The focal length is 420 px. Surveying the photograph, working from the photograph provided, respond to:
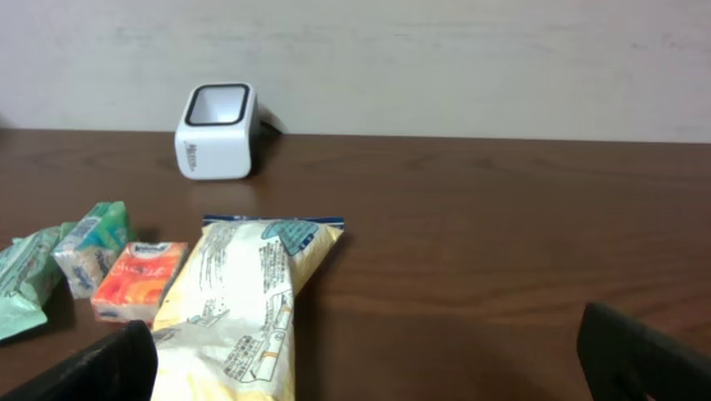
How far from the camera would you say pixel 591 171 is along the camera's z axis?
0.51m

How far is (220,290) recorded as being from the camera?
292mm

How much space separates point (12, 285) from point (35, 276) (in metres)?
0.02

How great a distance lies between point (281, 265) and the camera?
0.28 m

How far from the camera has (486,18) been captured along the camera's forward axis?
1.700ft

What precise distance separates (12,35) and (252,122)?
0.41 m

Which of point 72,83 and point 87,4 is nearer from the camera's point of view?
point 87,4

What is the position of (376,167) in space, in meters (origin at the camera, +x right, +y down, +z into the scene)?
(0.027, -0.042, 0.529)

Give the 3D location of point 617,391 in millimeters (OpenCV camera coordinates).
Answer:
(51, 37, 81)

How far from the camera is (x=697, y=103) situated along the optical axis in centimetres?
54.4

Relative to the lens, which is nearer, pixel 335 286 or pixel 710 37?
pixel 335 286

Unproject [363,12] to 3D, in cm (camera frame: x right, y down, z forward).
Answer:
(1.1, -24.1, 53.0)

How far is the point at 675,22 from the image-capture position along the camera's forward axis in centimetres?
49.9

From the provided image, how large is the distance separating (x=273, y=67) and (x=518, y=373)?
1.590 feet

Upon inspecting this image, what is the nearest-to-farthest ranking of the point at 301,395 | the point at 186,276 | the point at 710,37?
the point at 301,395
the point at 186,276
the point at 710,37

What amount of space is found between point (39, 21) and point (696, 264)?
2.742 ft

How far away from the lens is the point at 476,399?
0.26 metres

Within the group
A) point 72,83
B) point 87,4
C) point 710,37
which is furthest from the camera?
point 72,83

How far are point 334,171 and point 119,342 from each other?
1.478 feet

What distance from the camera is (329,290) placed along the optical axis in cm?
34.5

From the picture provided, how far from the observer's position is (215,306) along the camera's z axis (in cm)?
28.8

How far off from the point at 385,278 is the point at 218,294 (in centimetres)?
13.7

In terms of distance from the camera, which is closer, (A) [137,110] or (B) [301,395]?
(B) [301,395]
